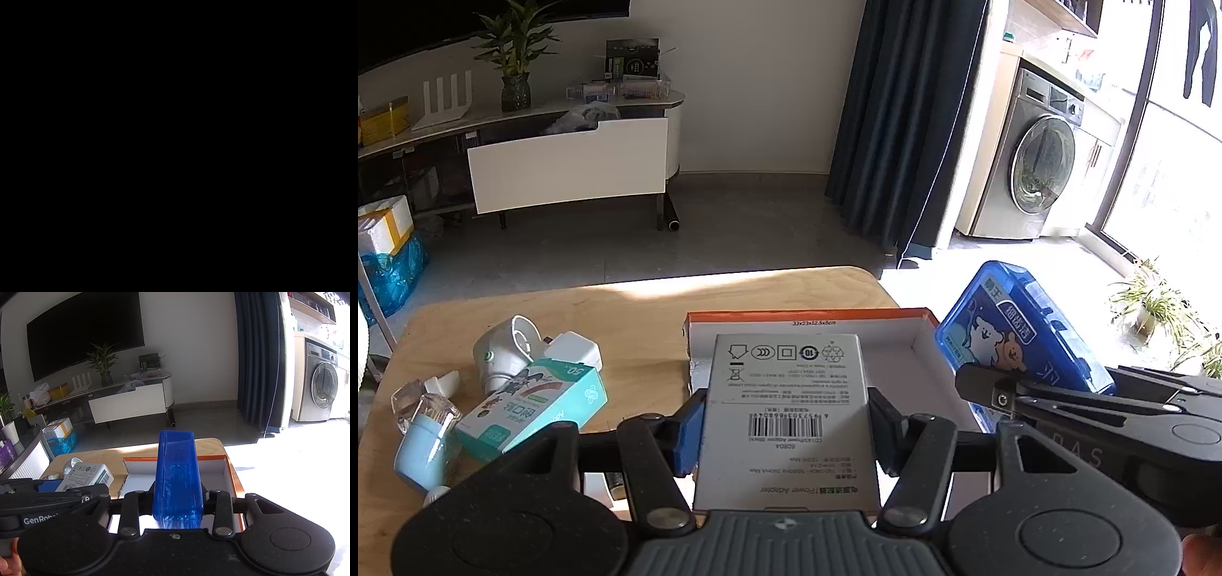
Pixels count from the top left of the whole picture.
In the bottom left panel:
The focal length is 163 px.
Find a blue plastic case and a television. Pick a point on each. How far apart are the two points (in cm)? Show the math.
Blue plastic case: pixel (177, 477), depth ≈ 10.3 cm
Television: pixel (85, 333), depth ≈ 105.9 cm
Difference across the image ≈ 133.9 cm
Depth difference = 105.9 − 10.3 = 95.6 cm
Total distance = √(difference across the image² + depth difference²) = √(133.9² + 95.6²) = 164.5 cm
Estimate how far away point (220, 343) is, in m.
1.248
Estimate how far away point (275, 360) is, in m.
0.803
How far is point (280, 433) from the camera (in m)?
1.120
